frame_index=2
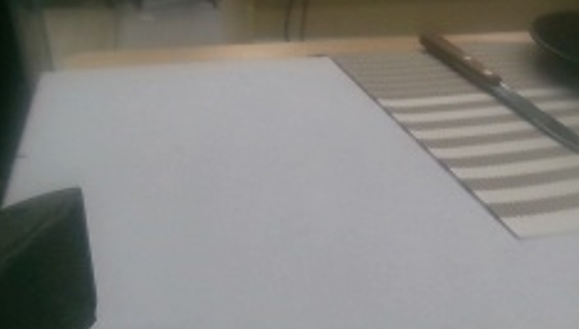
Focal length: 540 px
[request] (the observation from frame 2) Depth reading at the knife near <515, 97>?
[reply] 14 in
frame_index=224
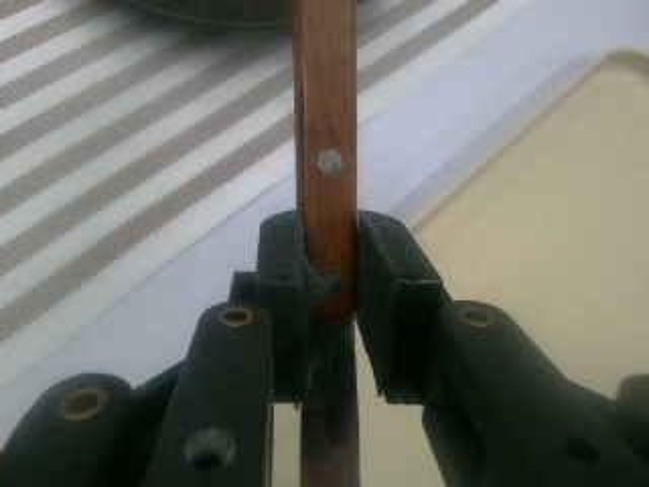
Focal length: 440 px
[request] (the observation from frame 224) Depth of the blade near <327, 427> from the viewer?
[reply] 4 in
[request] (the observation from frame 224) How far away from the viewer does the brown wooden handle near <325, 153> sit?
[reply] 4 in
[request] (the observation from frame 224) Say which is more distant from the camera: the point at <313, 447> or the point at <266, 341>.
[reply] the point at <313, 447>
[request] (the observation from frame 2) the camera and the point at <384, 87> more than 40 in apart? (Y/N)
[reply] N
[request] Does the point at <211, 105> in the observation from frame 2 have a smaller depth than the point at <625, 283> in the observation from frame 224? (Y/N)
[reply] N
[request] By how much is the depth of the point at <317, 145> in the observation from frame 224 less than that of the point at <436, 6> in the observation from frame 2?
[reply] 67 in
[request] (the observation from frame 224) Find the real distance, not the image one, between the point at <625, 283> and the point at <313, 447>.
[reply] 8 in
